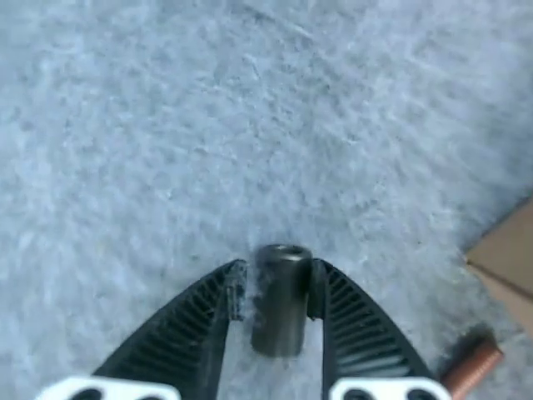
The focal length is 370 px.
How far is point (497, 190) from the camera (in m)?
0.126
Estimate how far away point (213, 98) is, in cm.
12.7
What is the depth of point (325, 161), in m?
0.127
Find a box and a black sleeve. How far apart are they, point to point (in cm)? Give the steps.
Box: pixel (508, 249), depth ≈ 11.2 cm
Black sleeve: pixel (281, 300), depth ≈ 11.6 cm
Gap across the image ≈ 6.9 cm
Depth gap = 11.6 - 11.2 = 0.4 cm
Distance = √(gap across the image² + depth gap²) = √(6.9² + 0.4²) = 6.9 cm
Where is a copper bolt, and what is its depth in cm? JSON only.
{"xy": [470, 370], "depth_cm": 12.5}
